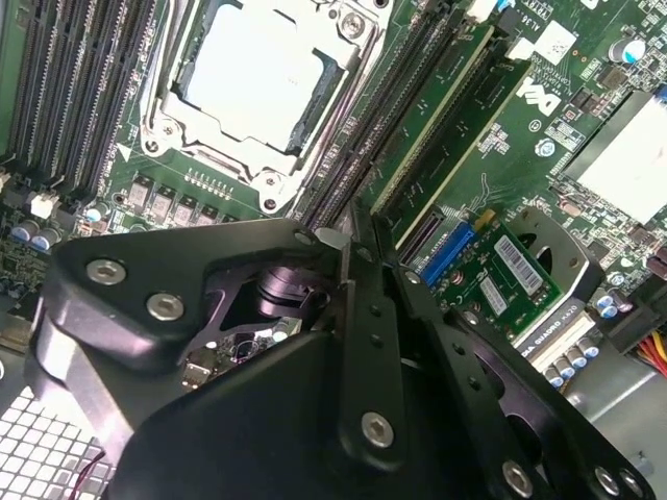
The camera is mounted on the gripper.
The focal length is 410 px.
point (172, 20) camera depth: 0.15m.
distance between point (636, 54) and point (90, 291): 0.19m.
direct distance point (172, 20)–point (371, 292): 0.13m.
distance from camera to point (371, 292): 0.10m.
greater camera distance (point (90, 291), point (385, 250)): Point (385, 250).
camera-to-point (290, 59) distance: 0.15m.
